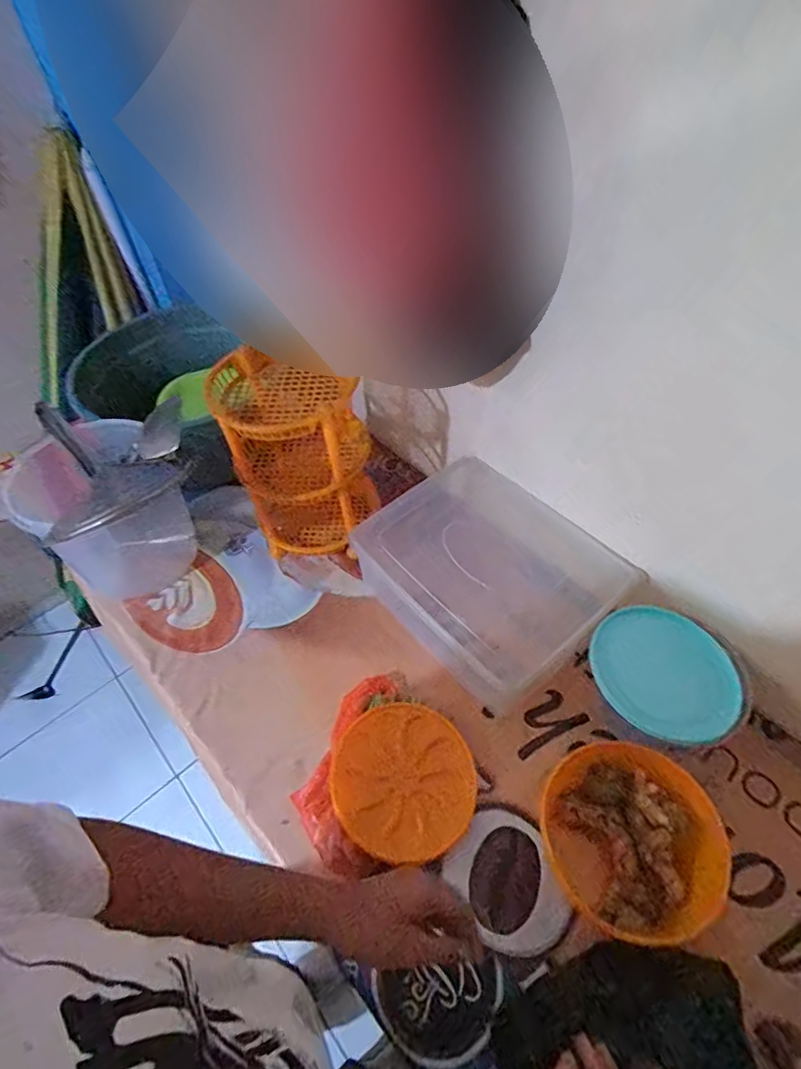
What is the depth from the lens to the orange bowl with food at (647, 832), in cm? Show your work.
Edges: (635, 744), (637, 945)
Actual span across the line of sight ≈ 23.8 cm
Apparent span = √((637 - 635)² + (945 - 744)²) = 201 px
Focal length ≈ 530 px
Depth = focal length × actual span / apparent span = 530 × 23.8 / 201 = 62.8 cm
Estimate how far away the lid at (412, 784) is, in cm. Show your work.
Edges: (403, 701), (403, 866)
Actual span across the line of sight ≈ 22.1 cm
Apparent span = 866 - 701 = 165 px
Depth = focal length × actual span / apparent span = 530 × 22.1 / 165 = 71.0 cm
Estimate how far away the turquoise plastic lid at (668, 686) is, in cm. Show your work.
Edges: (592, 676), (744, 677)
Actual span across the line of sight ≈ 19.8 cm
Apparent span = √((744 - 592)² + (677 - 676)²) = 152 px
Depth = focal length × actual span / apparent span = 530 × 19.8 / 152 = 69.0 cm
